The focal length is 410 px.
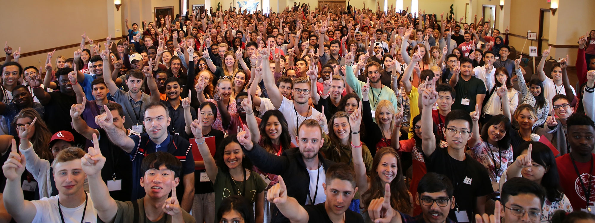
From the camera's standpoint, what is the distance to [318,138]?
2748 mm

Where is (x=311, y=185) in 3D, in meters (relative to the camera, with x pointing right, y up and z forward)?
(0.09, -0.49, 2.73)

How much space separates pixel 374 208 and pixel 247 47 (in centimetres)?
526

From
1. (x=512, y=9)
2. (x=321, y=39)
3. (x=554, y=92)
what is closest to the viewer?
(x=554, y=92)

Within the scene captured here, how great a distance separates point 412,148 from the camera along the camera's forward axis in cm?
349

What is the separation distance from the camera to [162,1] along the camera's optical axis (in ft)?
57.1

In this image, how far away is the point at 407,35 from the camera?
609cm

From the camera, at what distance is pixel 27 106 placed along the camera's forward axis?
411 cm

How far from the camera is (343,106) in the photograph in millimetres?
3861

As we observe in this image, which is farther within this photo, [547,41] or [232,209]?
[547,41]

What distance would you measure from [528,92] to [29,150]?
5.02 m

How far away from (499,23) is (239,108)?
15.5m

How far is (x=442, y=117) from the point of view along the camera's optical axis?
163 inches

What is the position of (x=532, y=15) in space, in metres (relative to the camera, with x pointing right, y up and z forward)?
(8.04, 3.28, 14.18)

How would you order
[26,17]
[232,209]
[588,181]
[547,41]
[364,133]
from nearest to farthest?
[232,209]
[588,181]
[364,133]
[26,17]
[547,41]

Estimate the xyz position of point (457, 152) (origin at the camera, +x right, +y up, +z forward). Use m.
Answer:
(1.12, -0.29, 2.90)

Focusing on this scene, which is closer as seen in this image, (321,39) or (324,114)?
(324,114)

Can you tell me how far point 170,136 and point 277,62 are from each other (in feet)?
9.42

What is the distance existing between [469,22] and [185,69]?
1831 cm

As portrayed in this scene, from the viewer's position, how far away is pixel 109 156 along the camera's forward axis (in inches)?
121

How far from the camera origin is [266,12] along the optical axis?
82.9 feet

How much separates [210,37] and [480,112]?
5.54 m

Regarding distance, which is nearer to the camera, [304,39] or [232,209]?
[232,209]
